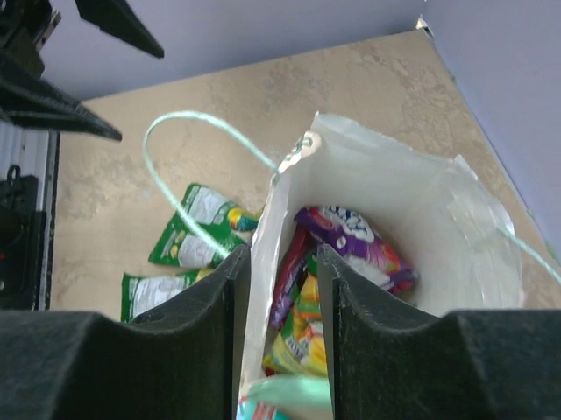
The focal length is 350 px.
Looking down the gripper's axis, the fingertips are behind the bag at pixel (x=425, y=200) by 11.7 cm.
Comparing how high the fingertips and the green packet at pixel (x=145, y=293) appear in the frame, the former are higher.
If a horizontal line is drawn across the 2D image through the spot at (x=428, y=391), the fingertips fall above it.
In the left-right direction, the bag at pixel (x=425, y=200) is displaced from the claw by 12.3 cm right.
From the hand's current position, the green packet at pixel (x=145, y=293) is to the left.
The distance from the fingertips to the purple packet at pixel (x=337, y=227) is 25.1 cm.
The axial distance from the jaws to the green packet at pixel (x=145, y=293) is 12.6 cm.
